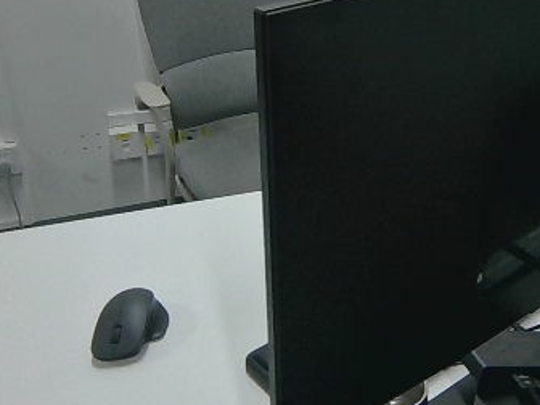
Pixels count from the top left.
Input: Would the left-right distance between the monitor and the mouse start shrinking if the monitor rolled toward the right of the picture?
Output: no
Input: Within the frame, could more equal-width items be lined up side by side to the left of the monitor than to its right?
Output: yes
Input: If a sensor reports each object's distance from the lens in meters, which reading would be higher, the mouse or the monitor?
Output: the mouse
Input: Suppose you trimmed away the right half of the picture. Would most of the mouse remain?
Output: yes
